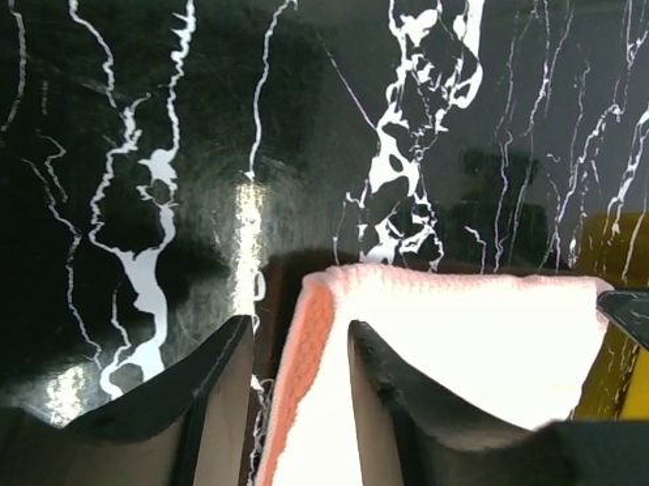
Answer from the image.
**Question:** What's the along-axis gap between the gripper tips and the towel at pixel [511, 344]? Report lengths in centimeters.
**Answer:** 5.6cm

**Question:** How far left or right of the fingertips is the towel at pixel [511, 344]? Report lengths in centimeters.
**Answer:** 10.7cm right

